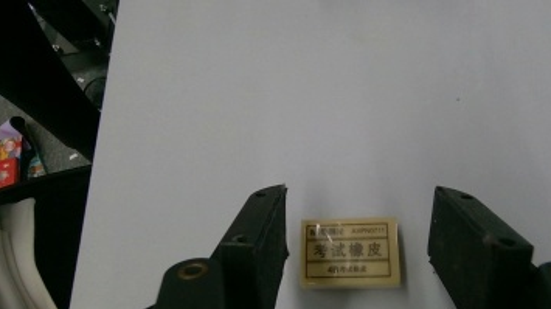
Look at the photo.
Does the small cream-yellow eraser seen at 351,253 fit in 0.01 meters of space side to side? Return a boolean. False
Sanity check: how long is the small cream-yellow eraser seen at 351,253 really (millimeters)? 31 millimeters.
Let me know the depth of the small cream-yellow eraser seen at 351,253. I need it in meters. 0.110 meters.
